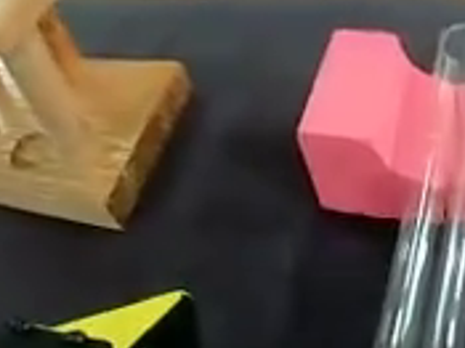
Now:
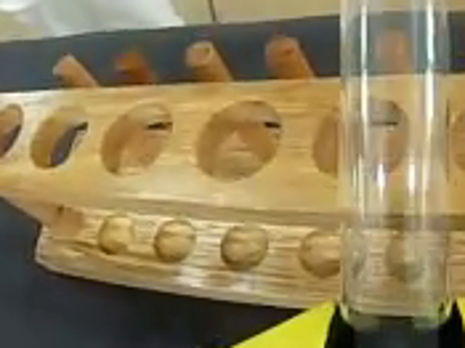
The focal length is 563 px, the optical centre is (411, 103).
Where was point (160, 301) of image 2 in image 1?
out of view
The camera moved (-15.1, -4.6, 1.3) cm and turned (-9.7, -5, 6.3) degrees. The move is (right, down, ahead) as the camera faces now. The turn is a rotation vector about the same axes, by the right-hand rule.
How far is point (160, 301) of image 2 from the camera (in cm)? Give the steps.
Same point in image 1: out of view, so can't triangulate
Estimated depth ≈ 19.3 cm
